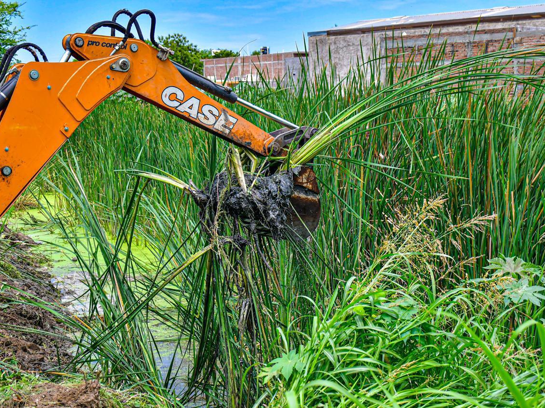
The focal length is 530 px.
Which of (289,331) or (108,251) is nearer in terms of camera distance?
(289,331)

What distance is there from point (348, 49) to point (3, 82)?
49.5 feet

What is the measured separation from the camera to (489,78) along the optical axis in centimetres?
200

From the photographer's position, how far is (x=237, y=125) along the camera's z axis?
212 cm

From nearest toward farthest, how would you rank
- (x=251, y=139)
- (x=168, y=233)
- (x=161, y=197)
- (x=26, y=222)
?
(x=251, y=139) < (x=168, y=233) < (x=161, y=197) < (x=26, y=222)

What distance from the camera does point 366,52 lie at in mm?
13501

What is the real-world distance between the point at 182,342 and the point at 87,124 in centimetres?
418

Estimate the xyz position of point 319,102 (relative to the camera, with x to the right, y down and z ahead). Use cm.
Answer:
(22, -48, 249)

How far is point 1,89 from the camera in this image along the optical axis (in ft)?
5.68

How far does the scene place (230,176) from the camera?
207cm

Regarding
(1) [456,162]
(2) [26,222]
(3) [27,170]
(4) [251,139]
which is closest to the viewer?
(3) [27,170]

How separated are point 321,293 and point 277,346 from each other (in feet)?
1.62

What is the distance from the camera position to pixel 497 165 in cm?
248

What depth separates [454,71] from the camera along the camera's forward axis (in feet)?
6.86

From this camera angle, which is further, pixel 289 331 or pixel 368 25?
pixel 368 25

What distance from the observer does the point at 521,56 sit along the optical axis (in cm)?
206

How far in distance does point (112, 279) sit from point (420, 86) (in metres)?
1.60

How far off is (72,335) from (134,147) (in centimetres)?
237

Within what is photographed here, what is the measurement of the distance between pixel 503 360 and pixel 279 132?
1.25 metres

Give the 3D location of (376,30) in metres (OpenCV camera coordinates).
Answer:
(3.16, -5.29, 16.25)

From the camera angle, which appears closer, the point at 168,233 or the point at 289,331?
the point at 289,331

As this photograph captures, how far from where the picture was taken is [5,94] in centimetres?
173

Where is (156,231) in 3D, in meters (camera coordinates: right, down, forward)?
(-0.80, 0.19, 3.62)
